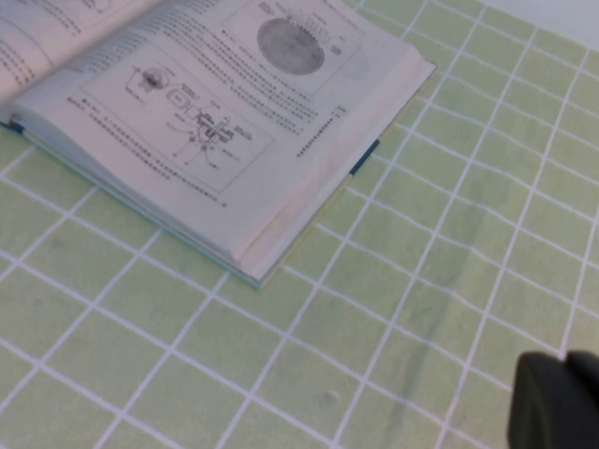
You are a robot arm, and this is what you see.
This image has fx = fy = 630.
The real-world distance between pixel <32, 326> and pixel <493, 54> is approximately forty-three centimetres.
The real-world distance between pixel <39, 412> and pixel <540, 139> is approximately forty centimetres.
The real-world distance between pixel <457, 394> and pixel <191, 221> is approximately eighteen centimetres.
